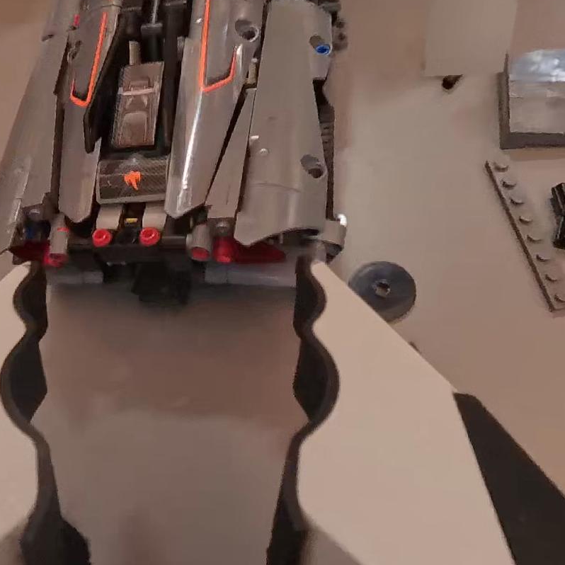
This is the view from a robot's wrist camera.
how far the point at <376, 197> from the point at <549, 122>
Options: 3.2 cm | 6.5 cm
6.5 cm
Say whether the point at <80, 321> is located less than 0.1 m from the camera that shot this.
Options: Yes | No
No
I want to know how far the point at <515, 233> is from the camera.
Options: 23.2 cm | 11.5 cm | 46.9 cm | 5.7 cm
23.2 cm
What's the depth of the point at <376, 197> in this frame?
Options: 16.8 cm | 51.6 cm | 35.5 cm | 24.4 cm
24.4 cm
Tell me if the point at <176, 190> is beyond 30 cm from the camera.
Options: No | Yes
No
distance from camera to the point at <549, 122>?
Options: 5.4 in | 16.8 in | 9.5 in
9.5 in
